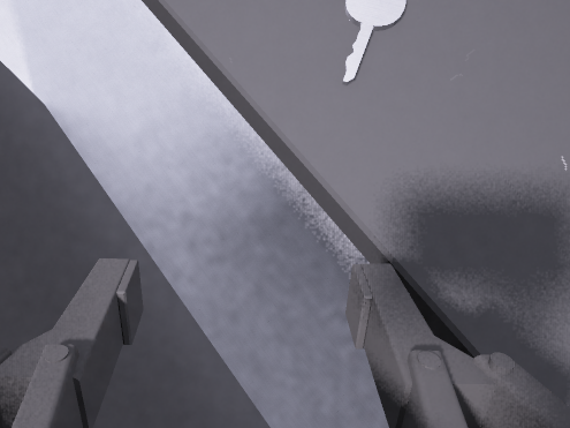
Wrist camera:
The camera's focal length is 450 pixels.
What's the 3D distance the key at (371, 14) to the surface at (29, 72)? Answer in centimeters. 118.3
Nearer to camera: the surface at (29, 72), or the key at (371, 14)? key at (371, 14)
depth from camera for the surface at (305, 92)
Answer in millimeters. 201
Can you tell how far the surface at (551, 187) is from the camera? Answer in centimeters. 18.9
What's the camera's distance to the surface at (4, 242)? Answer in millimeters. 324
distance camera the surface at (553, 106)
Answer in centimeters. 19.9
